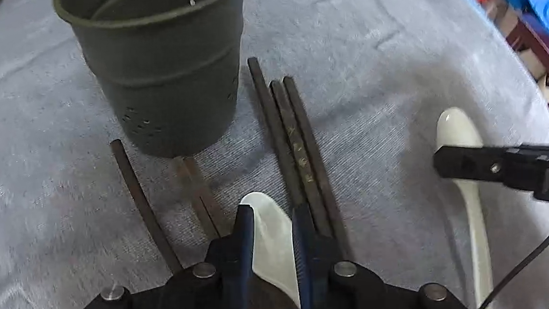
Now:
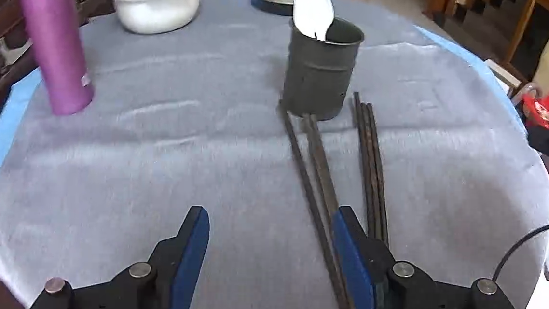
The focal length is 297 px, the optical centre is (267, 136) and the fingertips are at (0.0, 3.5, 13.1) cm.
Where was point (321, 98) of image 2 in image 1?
[189, 123]
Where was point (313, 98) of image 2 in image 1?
[172, 130]
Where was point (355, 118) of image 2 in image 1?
[263, 113]
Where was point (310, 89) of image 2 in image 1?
[158, 118]
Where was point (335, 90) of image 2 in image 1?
[212, 101]
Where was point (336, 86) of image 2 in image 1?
[210, 93]
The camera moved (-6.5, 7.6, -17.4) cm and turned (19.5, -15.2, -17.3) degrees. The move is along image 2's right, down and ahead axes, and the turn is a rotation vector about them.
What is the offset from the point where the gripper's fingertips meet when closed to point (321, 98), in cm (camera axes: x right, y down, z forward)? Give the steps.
Same point in image 1: (189, 123)
Lens distortion: small
Corrected for the turn = (189, 123) rotated by (-19.5, 15.2, 17.3) degrees = (260, 213)
Shift in y = 213 − 98 = 115 px
Pixels from centre = 213 − 136 = 77 px
Depth = (focal length × move down − pixels from centre × move ahead) ÷ shift = (297 × 7.6 − 77 × (-17.4)) ÷ 115 = (2257.2 − (-1339.8)) ÷ 115 = 3597 ÷ 115 = 31.3 cm
Right of the camera = (x − centre x) × depth ÷ focal length = (321 − 267) × 31.3 ÷ 297 = 5.7 cm
Down from the camera = (y − centre y) × depth ÷ focal length = (98 − 136) × 31.3 ÷ 297 = -4.0 cm
From the fingertips = (right, down, depth) − fingertips = (5.7, -4.0, 31.3) − (0.0, 3.5, 13.1) = (5.7, -7.5, 18.2) cm
Between the fingers? no
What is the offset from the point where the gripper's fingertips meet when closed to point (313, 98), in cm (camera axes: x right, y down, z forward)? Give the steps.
Same point in image 1: (172, 130)
Lens distortion: small
Corrected for the turn = (172, 130) rotated by (-19.5, 15.2, 17.3) degrees = (242, 215)
Shift in y = 215 − 98 = 117 px
Pixels from centre = 215 − 136 = 79 px
Depth = (focal length × move down − pixels from centre × move ahead) ÷ shift = (297 × 7.6 − 79 × (-17.4)) ÷ 117 = (2257.2 − (-1374.6)) ÷ 117 = 3631.8 ÷ 117 = 31.0 cm
Right of the camera = (x − centre x) × depth ÷ focal length = (313 − 267) × 31.0 ÷ 297 = 4.8 cm
Down from the camera = (y − centre y) × depth ÷ focal length = (98 − 136) × 31.0 ÷ 297 = -4.0 cm
From the fingertips = (right, down, depth) − fingertips = (4.8, -4.0, 31.0) − (0.0, 3.5, 13.1) = (4.8, -7.5, 17.9) cm
Between the fingers? no
